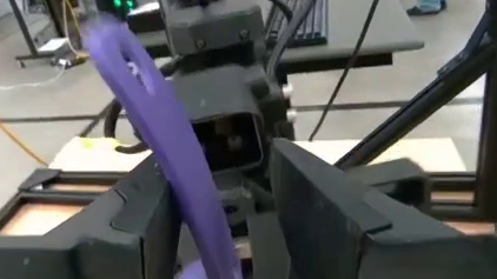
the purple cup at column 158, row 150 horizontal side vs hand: left
